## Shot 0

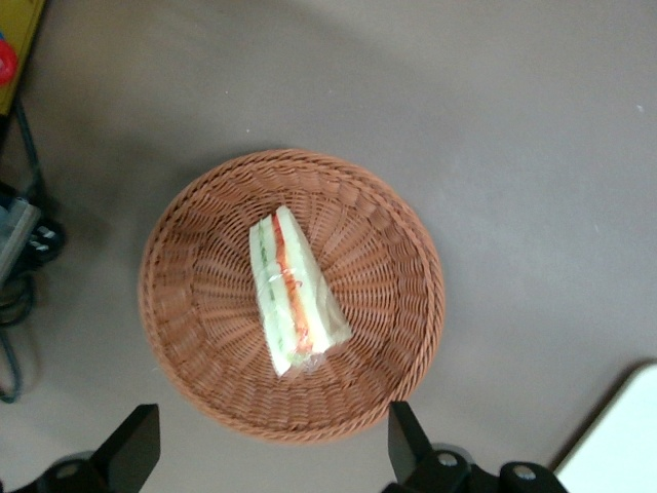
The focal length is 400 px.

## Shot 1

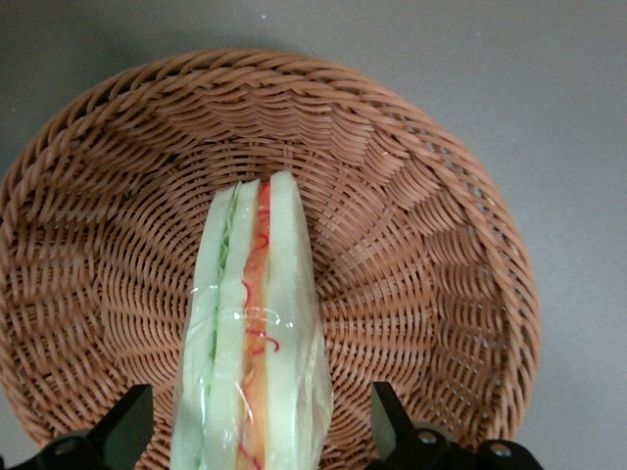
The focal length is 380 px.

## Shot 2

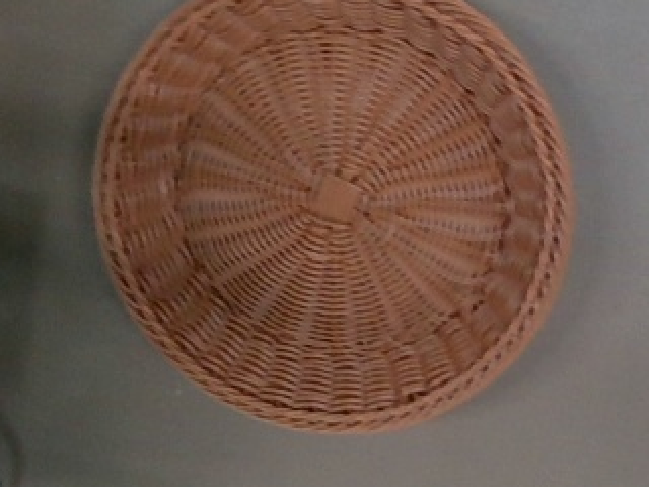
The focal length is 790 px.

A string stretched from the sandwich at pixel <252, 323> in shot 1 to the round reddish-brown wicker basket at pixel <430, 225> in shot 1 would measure 10.7 cm.
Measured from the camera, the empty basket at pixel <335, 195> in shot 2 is 51.7 cm away.
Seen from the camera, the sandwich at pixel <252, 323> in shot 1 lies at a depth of 15.2 cm.
